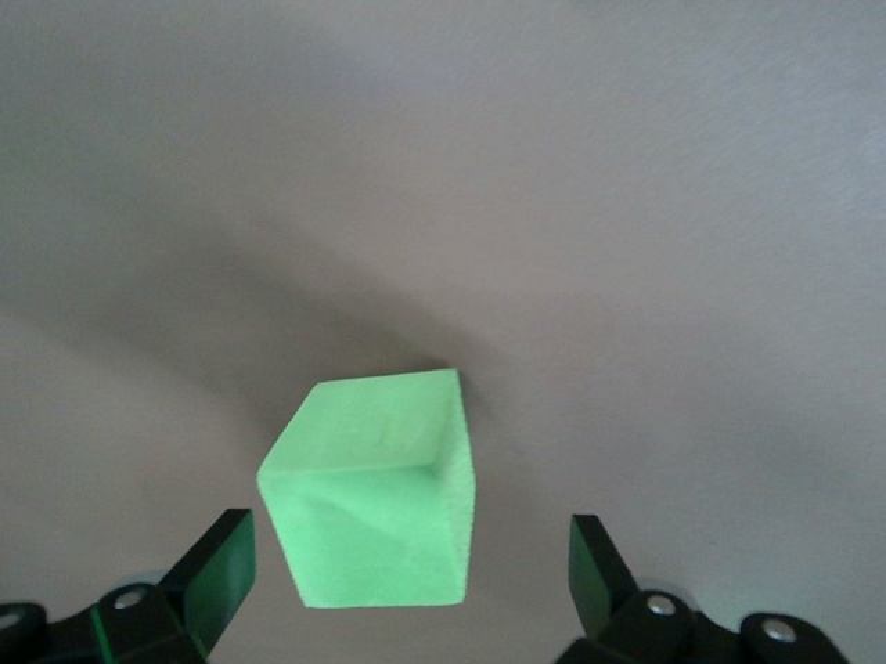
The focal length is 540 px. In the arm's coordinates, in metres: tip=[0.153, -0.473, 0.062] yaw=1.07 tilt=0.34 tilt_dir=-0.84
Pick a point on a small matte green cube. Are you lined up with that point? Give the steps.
Small matte green cube: pixel (370, 494)
Going straight down, the gripper lands at: (413, 540)
Error right in the image: about -0.012 m
Error up in the image: about 0.018 m
Image right, in the arm's axes = (cos(yaw), sin(yaw)) = (cos(1.07), sin(1.07)) = (0.480, 0.877)
Image up, in the arm's axes = (-sin(yaw), cos(yaw)) = (-0.877, 0.480)
Move = error right * image right + error up * image up = -0.012 * (0.480, 0.877) + 0.018 * (-0.877, 0.480) = (-0.022, -0.002) m
Target = tip + move = (0.153, -0.473) + (-0.022, -0.002) = (0.131, -0.475) m
Distance to move = sqrt((-0.022)^2 + (-0.002)^2) = 0.022 m
Lined up (within 0.02 m)? 0.022 >= 0.02, so no
